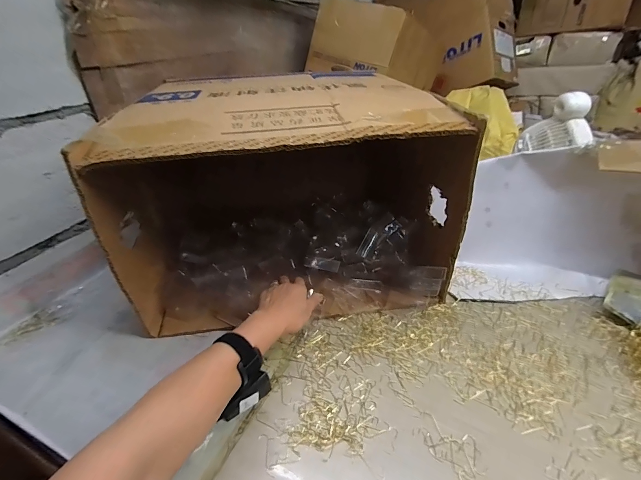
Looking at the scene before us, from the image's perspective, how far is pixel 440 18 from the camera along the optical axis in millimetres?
1689

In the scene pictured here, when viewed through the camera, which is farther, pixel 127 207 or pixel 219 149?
pixel 127 207

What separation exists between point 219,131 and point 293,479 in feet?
1.44

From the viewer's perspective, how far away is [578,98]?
776 millimetres

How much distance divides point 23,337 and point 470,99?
169.7 centimetres

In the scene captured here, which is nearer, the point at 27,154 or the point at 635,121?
the point at 27,154

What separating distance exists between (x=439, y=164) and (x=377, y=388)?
37.7cm

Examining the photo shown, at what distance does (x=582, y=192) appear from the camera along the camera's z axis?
26.09 inches

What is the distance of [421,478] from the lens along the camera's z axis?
368 millimetres

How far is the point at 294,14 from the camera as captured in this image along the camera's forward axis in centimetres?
116.7

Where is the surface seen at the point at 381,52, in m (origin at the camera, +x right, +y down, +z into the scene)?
(0.202, -0.628, 1.067)

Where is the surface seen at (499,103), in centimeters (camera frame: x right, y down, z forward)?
(74.8, -57.5, 135.9)

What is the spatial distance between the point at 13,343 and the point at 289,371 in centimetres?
48.2

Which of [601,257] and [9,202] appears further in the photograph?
[601,257]

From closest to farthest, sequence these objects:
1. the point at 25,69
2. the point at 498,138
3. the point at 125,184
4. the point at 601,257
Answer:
the point at 125,184 → the point at 601,257 → the point at 25,69 → the point at 498,138

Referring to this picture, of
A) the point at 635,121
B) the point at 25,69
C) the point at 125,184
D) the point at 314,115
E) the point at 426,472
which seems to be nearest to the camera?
the point at 426,472

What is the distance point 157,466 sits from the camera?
256mm

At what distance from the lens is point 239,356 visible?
0.36 meters

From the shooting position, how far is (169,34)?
68.4cm

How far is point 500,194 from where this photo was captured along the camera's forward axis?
677mm

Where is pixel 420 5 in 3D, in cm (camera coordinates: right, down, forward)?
(53.3, -125.9, 171.5)

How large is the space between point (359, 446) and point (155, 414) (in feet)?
0.81

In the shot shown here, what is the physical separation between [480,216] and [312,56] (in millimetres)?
845
